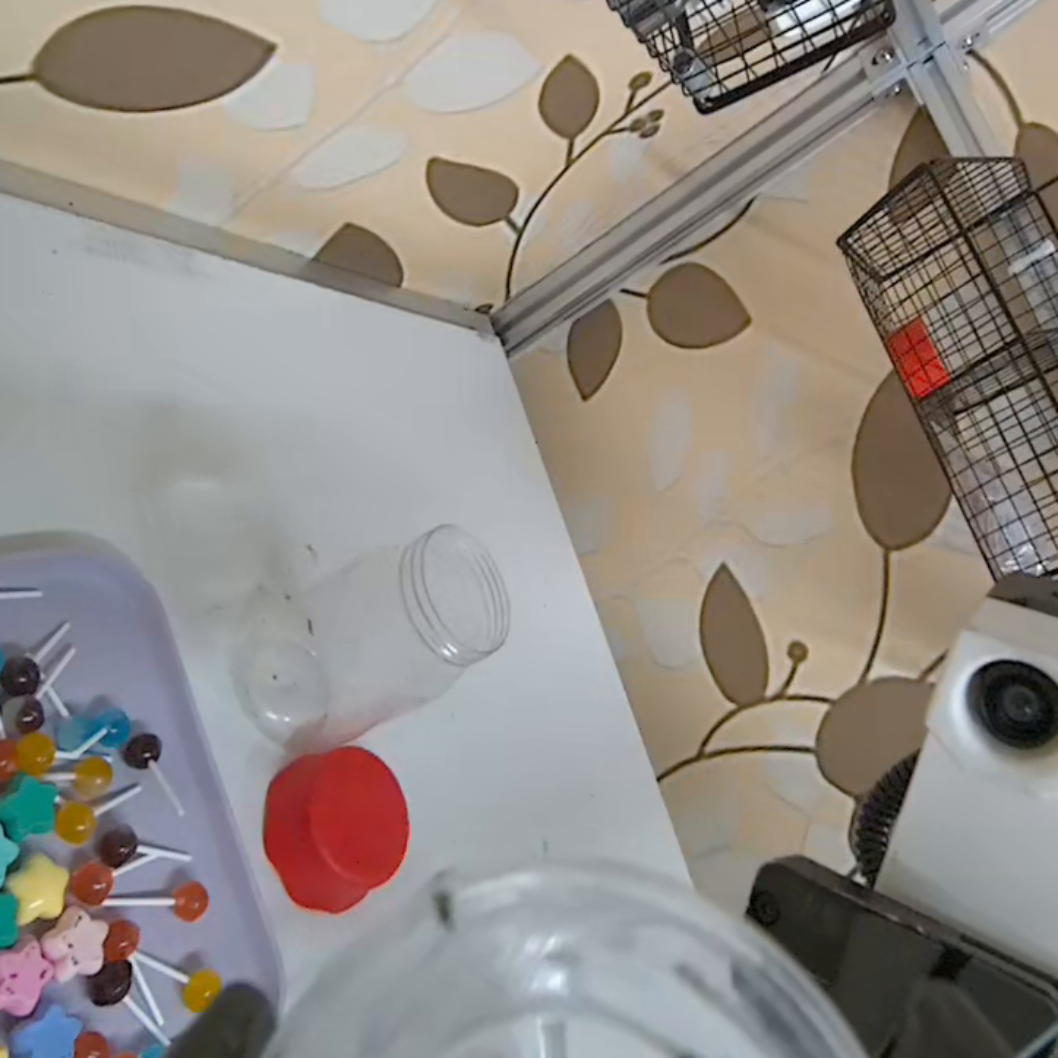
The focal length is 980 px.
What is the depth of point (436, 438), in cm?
73.5
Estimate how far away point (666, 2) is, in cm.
35.5
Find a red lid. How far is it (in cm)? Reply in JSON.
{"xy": [340, 824], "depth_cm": 46.9}
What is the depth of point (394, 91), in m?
0.605
